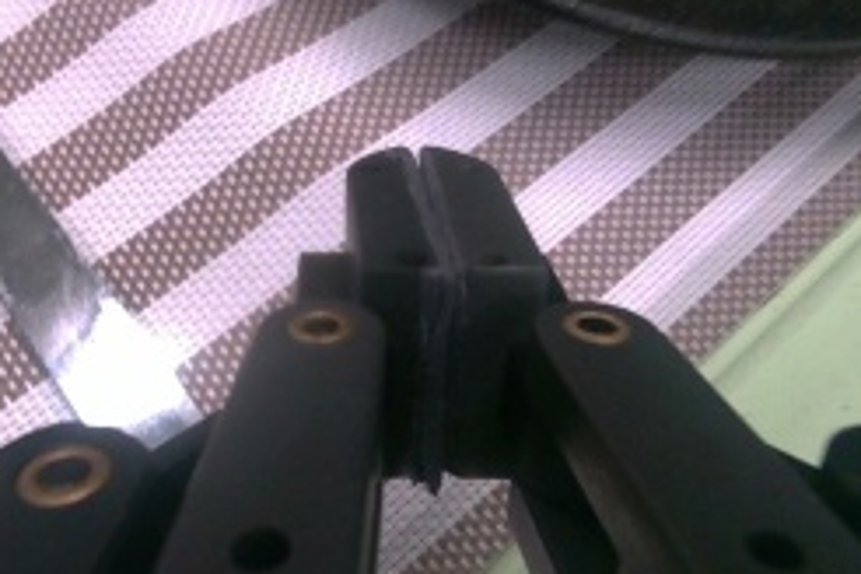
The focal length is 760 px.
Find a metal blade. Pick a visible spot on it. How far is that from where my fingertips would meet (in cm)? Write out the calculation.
Where the fingertips would meet: pixel (397, 254), depth ~ 10.8 cm
Metal blade: pixel (113, 365), depth ~ 11.8 cm
Ahead = object depth - fingertip depth = 11.8 - 10.8 = 1.0 cm
Right of the fingertips ~ -4.4 cm
Down from the fingertips ~ 1.7 cm
Distance = sqrt(ahead**2 + right**2 + down**2) = sqrt(1.0**2 + (-4.4)**2 + 1.7**2) = 4.8 cm
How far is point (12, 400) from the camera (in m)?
0.12
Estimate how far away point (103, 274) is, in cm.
12.2
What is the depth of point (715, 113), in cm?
14.2
